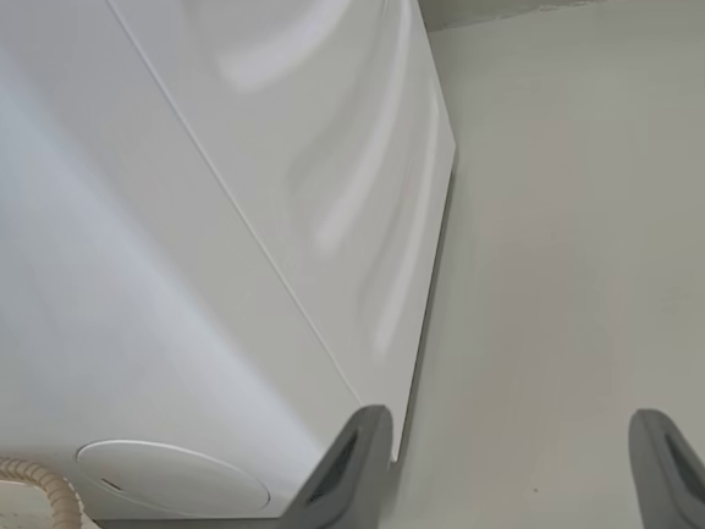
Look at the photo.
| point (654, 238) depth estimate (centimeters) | 46.6 |
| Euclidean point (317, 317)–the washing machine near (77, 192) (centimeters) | 14.0 |
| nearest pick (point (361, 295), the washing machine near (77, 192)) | washing machine near (77, 192) |
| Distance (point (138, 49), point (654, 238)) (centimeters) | 39.8 |
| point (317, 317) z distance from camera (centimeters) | 31.7 |
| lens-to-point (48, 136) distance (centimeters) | 19.0 |
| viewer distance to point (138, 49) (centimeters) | 22.5 |
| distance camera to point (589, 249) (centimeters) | 48.5 |
